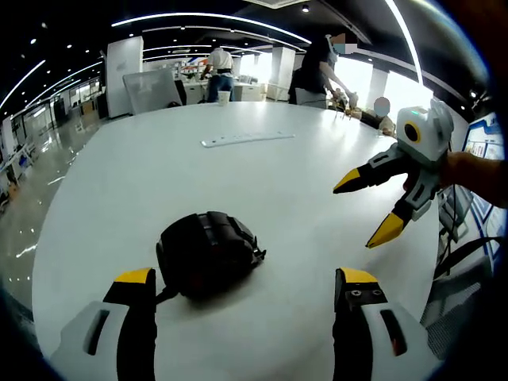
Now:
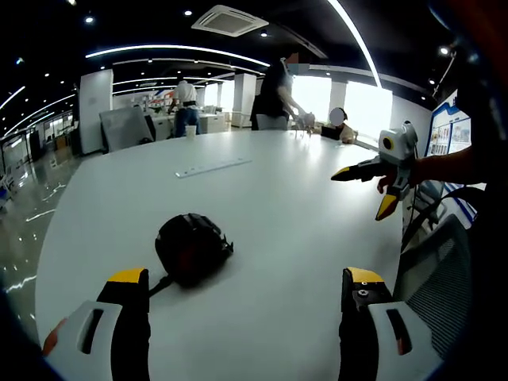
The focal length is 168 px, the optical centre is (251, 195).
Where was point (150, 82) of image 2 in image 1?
[183, 49]
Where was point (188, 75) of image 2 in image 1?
[224, 43]
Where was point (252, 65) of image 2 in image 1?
[291, 39]
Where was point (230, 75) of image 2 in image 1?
[268, 48]
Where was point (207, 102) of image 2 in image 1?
[242, 72]
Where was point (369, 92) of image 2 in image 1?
[410, 86]
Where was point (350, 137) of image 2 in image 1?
[390, 129]
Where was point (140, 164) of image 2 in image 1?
[162, 129]
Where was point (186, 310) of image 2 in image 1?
[193, 331]
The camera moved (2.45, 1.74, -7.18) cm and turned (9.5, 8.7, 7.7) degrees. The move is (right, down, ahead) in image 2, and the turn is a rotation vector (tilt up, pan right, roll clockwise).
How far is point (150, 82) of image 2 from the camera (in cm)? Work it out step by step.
In image 1: (183, 49)
Lens distortion: too large to triangulate
Depth by eye: about 417.6 cm
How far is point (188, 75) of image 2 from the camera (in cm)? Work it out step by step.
In image 1: (224, 43)
Lens distortion: too large to triangulate
Depth by eye: about 477.8 cm
